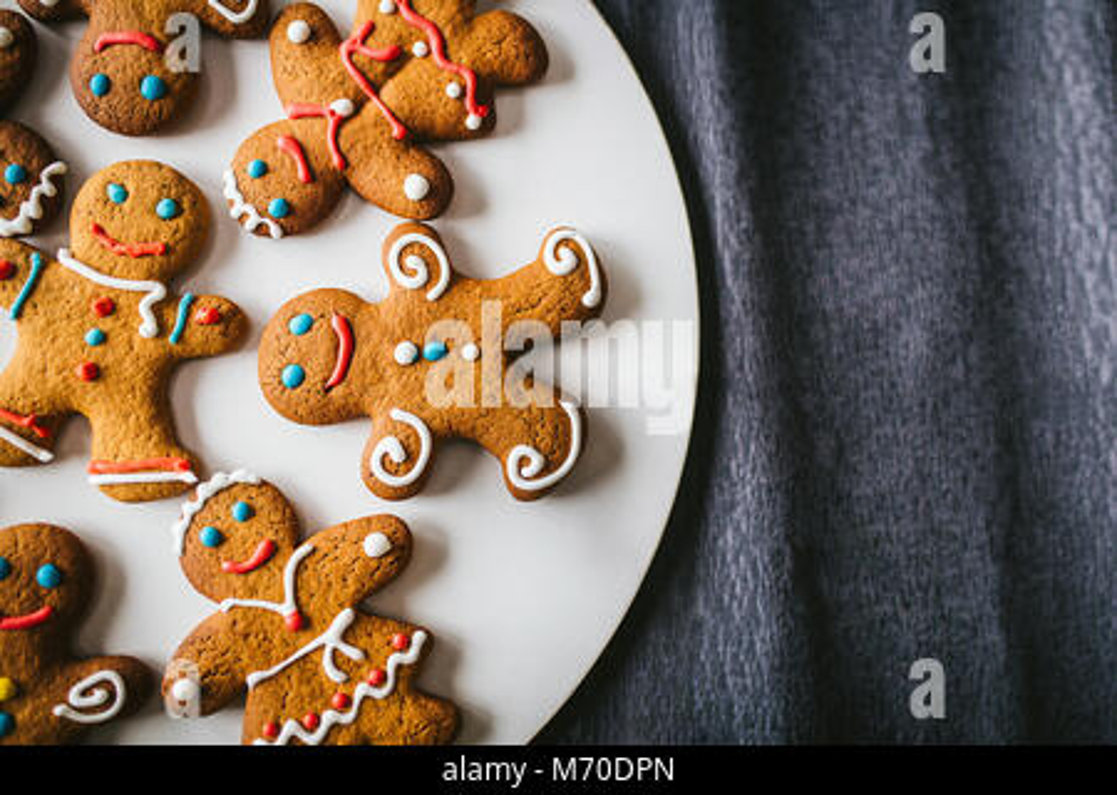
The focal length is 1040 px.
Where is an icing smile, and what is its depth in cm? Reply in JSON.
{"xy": [127, 247], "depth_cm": 29.7}
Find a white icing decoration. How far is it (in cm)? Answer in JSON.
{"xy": [356, 699], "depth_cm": 28.7}
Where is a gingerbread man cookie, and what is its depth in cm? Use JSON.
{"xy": [438, 361], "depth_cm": 29.4}
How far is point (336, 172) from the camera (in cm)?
30.0
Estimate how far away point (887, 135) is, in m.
0.32
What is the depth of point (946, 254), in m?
0.32
